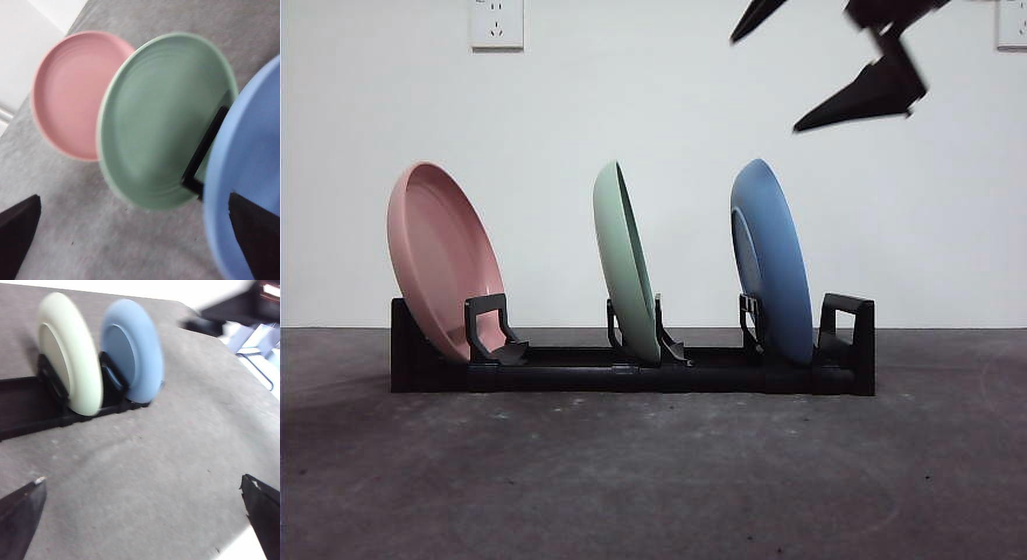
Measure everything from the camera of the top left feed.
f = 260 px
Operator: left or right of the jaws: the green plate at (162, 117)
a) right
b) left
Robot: a) right
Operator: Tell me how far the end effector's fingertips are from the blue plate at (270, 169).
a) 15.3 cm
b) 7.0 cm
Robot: a) 15.3 cm
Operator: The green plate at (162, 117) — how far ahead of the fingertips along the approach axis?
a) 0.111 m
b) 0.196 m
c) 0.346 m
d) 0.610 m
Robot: b) 0.196 m
